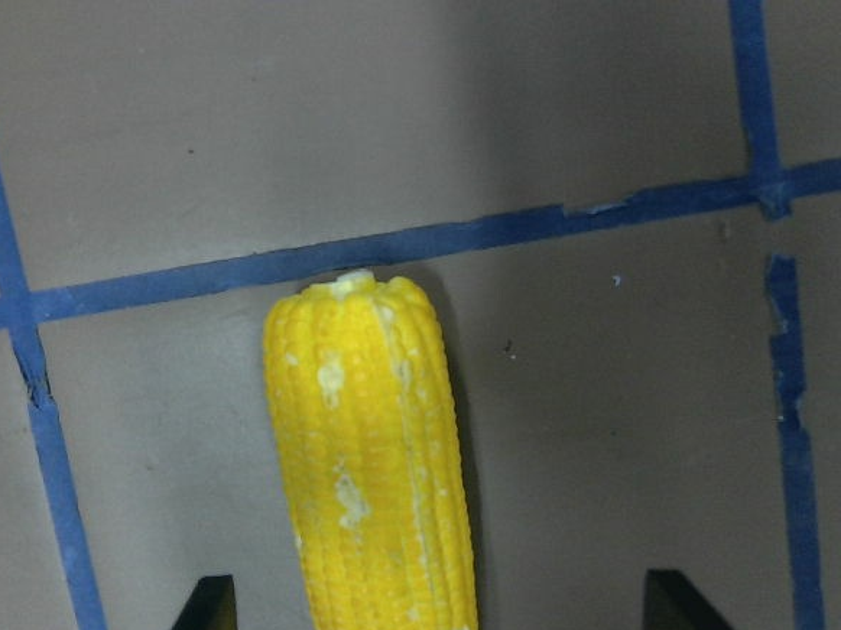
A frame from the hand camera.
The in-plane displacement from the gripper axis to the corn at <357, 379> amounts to 1.9 centimetres to the left and 4.9 centimetres up.
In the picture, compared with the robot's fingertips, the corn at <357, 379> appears higher.
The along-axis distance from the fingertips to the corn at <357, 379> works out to 1.0 centimetres.
